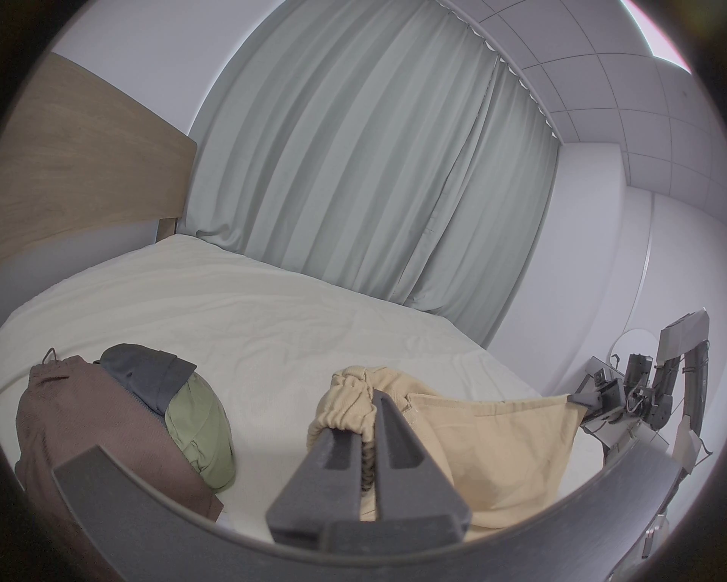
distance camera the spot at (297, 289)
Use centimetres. 84.2
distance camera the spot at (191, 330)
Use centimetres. 32.9
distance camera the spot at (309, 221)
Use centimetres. 102.8
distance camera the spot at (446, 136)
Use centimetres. 104.0
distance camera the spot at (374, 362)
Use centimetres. 55.0
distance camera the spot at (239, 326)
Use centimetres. 43.2
